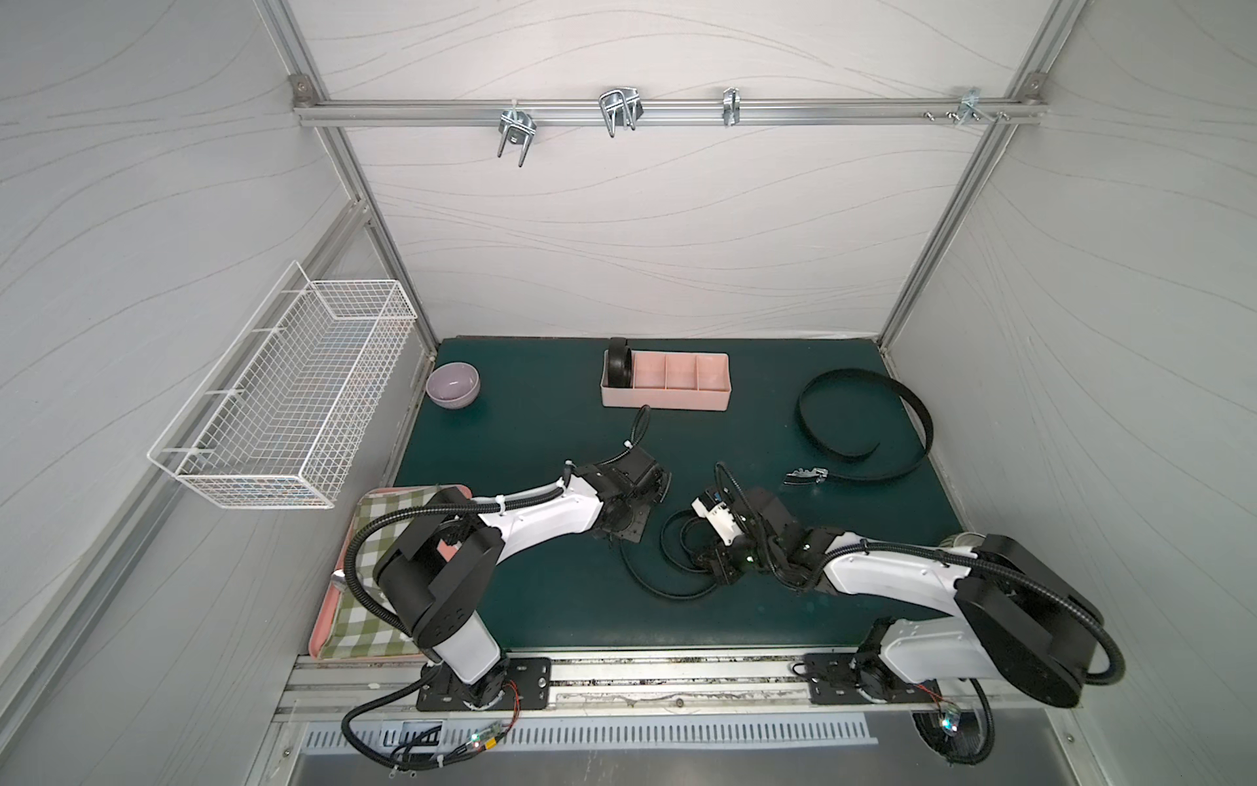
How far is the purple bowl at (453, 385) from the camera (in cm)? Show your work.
Edges: (427, 385), (479, 385)
Physical size ≈ 12.3 cm
Size in pixels = 479 - 427 = 52 px
Focal length ≈ 480 px
Distance from the camera = focal length · physical size / size in pixels = 480 · 12.3 / 52 = 113.5 cm
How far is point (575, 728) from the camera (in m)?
0.71
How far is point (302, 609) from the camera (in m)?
0.78
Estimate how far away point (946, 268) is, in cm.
105.0
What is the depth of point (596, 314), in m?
1.21
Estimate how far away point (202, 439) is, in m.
0.58
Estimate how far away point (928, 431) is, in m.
1.05
